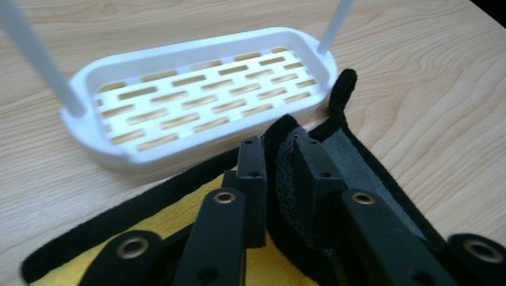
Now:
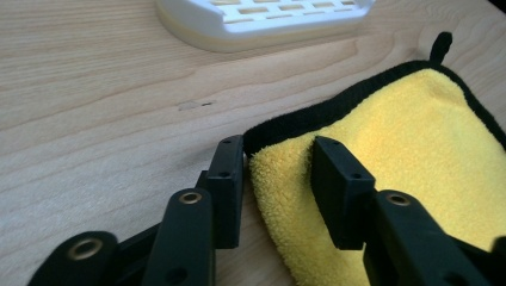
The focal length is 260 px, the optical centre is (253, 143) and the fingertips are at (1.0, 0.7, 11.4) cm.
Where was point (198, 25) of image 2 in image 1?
[106, 160]
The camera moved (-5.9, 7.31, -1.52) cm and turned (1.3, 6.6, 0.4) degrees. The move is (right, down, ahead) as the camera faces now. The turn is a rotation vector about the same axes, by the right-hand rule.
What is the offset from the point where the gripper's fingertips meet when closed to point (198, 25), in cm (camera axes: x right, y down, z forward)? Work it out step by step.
In image 1: (106, 160)
Lens distortion: small
With the camera's turn undone = (106, 160) rotated by (-1.3, -6.6, -0.4) degrees = (63, 169)
Parallax in y = 169 - 25 = 144 px
Pixels from centre = 169 - 143 = 26 px
Depth = (focal length · move down - pixels from centre · move ahead) / parallax = (260 · 7.31 - 26 · (-1.52)) / 144 = (1900.6 - (-39.52)) / 144 = 1940.12 / 144 = 13.5 cm
Right of the camera = (x - centre x) · depth / focal length = (198 - 253) · 13.5 / 260 = -2.9 cm
Down from the camera = (y - centre y) · depth / focal length = (25 - 143) · 13.5 / 260 = -6.1 cm
From the fingertips = (right, down, depth) - fingertips = (-2.9, -6.1, 13.5) - (1.0, 0.7, 11.4) = (-3.9, -6.8, 2.1) cm
Between the fingers? no
